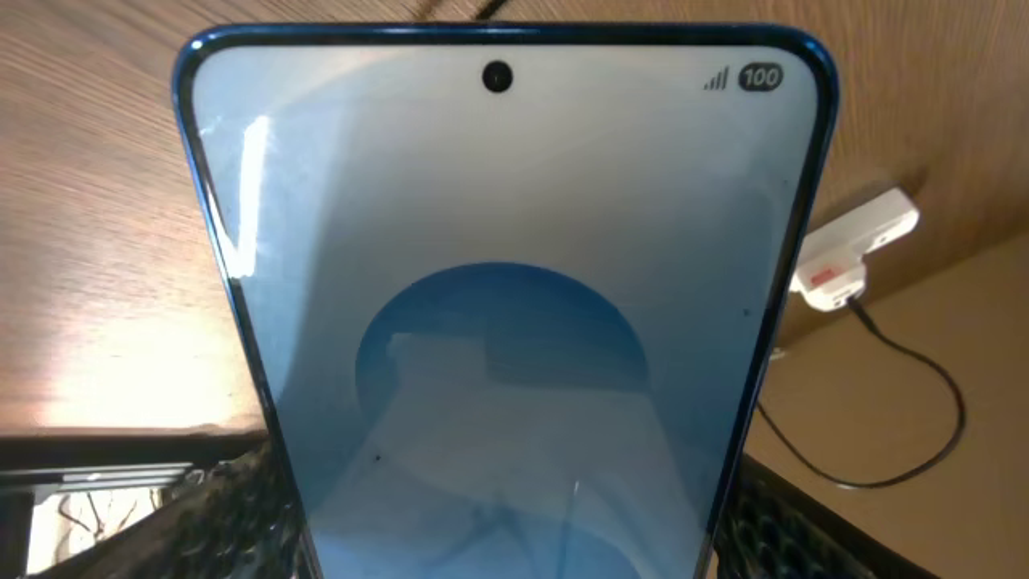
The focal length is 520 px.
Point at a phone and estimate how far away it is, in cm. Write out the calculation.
Location: (505, 195)
Endpoints: (230, 301), (782, 301)
Apparent size = 782 − 230 = 552 px
True size ≈ 7.6 cm
Distance = focal length × true size ÷ apparent size = 520 × 7.6 ÷ 552 = 7.2 cm
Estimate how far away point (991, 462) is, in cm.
63.8
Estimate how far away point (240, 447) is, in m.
0.448
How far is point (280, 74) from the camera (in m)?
0.060
